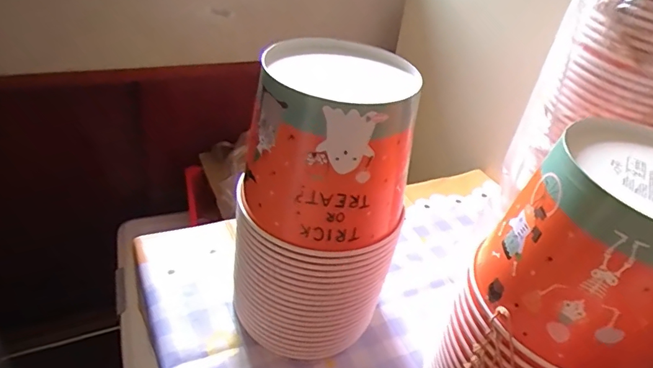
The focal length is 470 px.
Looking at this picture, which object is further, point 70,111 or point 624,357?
point 70,111

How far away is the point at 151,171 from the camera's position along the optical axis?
1.178 m

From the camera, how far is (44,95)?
3.110ft

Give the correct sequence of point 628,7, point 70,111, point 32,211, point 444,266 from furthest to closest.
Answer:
1. point 32,211
2. point 70,111
3. point 444,266
4. point 628,7

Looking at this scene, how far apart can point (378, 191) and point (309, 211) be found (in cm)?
5.9

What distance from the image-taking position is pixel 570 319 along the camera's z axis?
1.054 feet

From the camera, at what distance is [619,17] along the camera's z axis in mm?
397

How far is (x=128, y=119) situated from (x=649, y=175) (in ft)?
3.178

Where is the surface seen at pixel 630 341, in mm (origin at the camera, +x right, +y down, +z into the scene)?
(204, 105, 317)

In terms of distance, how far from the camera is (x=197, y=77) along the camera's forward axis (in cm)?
92.7

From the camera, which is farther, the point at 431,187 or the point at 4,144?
the point at 4,144

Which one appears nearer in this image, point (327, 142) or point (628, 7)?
point (327, 142)

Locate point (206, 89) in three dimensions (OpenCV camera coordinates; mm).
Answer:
(-245, -193, 966)

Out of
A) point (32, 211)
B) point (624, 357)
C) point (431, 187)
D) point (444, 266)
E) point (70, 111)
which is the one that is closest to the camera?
point (624, 357)

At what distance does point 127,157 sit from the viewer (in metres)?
1.135

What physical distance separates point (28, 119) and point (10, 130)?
51 millimetres

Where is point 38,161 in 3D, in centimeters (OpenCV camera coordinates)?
(-67.0, -5.3, 109.2)

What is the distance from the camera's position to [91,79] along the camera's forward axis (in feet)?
2.847

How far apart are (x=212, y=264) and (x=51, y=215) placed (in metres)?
0.823

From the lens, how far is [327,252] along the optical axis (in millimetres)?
401

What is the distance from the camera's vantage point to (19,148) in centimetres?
104.9

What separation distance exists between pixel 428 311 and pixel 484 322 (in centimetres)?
20.1

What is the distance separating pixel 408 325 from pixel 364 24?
882mm
